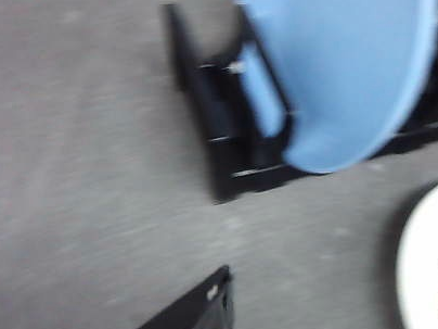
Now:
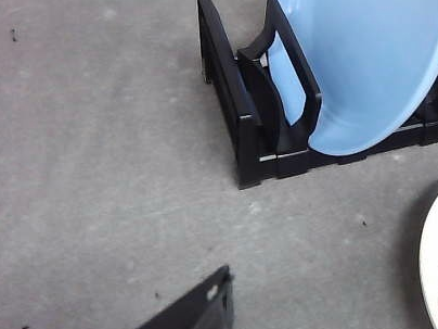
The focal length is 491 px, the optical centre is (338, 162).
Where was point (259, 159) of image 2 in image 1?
[234, 175]
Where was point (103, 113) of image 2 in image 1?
[70, 126]
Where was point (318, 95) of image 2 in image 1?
[293, 112]
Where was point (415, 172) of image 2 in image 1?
[394, 180]
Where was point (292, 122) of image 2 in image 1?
[269, 133]
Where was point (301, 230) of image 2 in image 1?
[281, 246]
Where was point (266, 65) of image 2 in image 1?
[238, 73]
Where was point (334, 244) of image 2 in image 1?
[314, 260]
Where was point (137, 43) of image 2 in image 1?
[103, 48]
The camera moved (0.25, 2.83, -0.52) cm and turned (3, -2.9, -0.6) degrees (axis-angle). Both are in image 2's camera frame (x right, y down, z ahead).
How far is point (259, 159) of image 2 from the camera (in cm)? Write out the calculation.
In image 1: (234, 175)
Lens distortion: small
With the camera's turn undone = (234, 175) rotated by (-3, 2.9, 0.6) degrees = (259, 200)
Disparity in y = 200 - 159 = 41 px
Pixels from centre = 200 - 162 = 38 px
Depth = (focal length * move down - pixels from centre * move ahead) / disparity = (491 * 2.83 - 38 * (-0.52)) / 41 = (1389.53 - (-19.76)) / 41 = 1409.29 / 41 = 34.4 cm
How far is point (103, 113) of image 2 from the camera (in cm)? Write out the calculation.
In image 1: (70, 126)
Lens distortion: small
With the camera's turn undone = (70, 126) rotated by (-3, 2.9, 0.6) degrees = (102, 150)
Disparity in y = 150 - 113 = 37 px
Pixels from centre = 150 - 162 = -12 px
Depth = (focal length * move down - pixels from centre * move ahead) / disparity = (491 * 2.83 - (-12) * (-0.52)) / 37 = (1389.53 - 6.24) / 37 = 1383.29 / 37 = 37.4 cm
